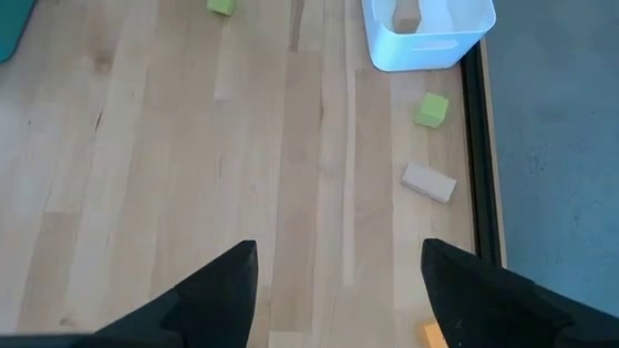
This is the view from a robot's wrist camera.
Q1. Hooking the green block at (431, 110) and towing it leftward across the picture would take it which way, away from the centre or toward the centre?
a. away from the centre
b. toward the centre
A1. b.

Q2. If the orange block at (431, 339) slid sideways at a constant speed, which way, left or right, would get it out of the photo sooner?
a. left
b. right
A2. b.

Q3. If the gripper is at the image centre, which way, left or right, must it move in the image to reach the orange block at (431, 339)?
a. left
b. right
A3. b.

